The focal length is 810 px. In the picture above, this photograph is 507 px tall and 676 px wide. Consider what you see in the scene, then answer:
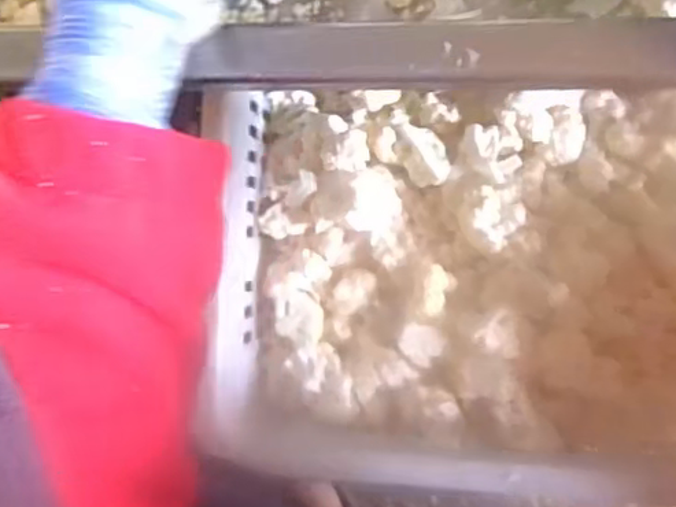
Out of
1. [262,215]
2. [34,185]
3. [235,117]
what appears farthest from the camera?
[262,215]

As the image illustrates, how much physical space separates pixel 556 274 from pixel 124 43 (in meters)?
0.341

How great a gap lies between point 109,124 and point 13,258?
0.048 metres

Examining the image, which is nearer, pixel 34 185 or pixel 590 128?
pixel 34 185

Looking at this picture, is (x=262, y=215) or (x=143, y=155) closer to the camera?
(x=143, y=155)

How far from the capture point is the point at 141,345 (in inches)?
10.01

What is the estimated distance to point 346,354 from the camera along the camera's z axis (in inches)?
21.47

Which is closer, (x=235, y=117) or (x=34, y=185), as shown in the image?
(x=34, y=185)

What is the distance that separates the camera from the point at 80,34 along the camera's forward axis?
0.786 feet

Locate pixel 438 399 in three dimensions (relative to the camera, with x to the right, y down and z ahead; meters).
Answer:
(0.063, 0.092, 0.519)

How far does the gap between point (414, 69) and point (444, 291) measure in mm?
255

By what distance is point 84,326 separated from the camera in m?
0.240

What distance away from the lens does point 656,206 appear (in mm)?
514

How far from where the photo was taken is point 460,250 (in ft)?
1.766

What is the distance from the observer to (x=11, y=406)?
235 mm

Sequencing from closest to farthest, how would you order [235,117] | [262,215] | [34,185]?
[34,185] → [235,117] → [262,215]

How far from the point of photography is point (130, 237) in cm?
23.8

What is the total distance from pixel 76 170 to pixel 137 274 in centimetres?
3.6

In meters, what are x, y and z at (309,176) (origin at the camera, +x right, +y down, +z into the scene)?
(-0.020, -0.052, 0.541)

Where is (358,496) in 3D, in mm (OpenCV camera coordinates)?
(18, 217, 733)

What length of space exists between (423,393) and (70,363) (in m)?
0.319

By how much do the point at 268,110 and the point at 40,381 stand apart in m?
0.371

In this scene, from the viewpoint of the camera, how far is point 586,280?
0.506m
